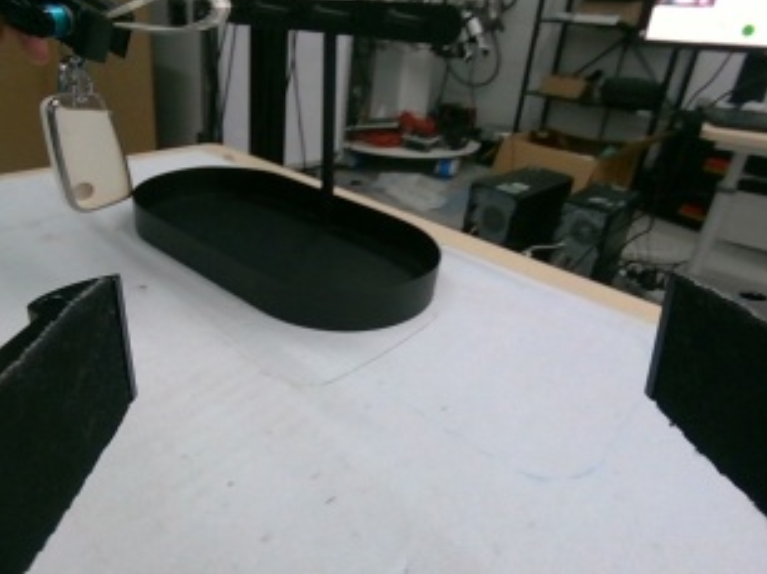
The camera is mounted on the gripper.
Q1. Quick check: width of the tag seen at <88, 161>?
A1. Somewhere near 0.036 meters.

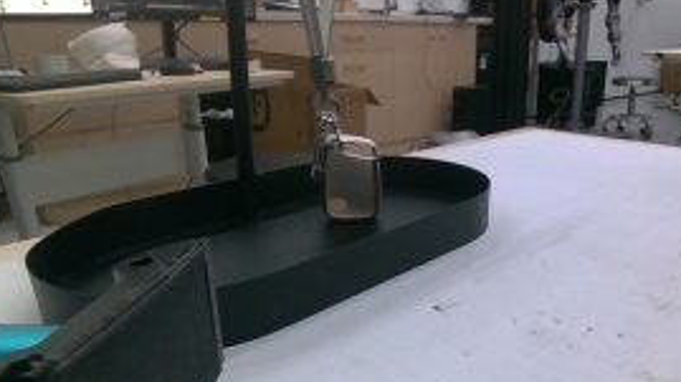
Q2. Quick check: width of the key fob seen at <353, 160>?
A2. Somewhere near 0.038 meters.

